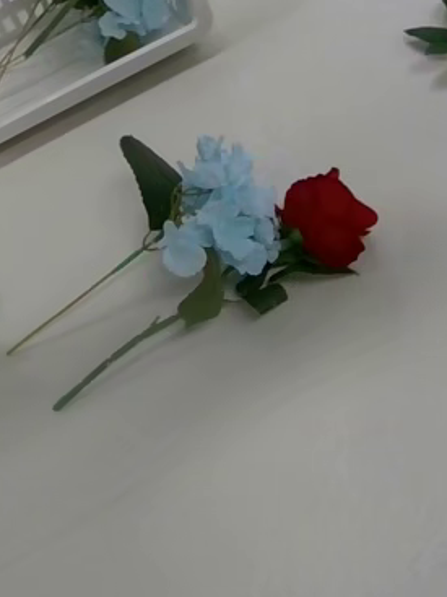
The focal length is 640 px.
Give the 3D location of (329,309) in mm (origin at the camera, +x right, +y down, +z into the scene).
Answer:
(84, 8, 533)

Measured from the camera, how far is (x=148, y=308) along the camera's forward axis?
1.891 feet

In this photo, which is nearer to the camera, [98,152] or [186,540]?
[186,540]

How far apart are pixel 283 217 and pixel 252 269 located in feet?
0.194

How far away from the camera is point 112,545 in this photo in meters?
0.470

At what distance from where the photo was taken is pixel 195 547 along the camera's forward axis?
0.458 metres

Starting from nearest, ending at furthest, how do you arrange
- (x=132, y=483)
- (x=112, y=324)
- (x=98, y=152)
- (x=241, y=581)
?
(x=241, y=581) → (x=132, y=483) → (x=112, y=324) → (x=98, y=152)

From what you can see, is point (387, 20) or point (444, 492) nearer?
point (444, 492)

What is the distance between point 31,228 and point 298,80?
13.23 inches

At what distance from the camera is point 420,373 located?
1.600 feet

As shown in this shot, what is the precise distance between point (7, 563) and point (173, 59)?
1.925 ft

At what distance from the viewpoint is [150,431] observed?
1.676ft

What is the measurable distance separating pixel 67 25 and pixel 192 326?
55.8 centimetres

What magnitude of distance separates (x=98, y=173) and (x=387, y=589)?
0.478 meters

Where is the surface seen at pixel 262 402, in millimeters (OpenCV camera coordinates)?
(28, 77, 502)

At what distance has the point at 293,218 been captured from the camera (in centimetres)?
53.2

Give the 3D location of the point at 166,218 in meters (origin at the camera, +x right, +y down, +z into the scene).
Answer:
(-0.049, -0.069, 0.550)

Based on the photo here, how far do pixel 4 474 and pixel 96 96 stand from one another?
470 millimetres

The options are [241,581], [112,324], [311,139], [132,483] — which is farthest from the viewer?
[311,139]

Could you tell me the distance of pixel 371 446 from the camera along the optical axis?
18.42 inches

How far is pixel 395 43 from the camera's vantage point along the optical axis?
0.692 m

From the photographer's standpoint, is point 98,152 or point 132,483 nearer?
point 132,483

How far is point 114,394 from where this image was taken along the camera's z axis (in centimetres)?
53.6
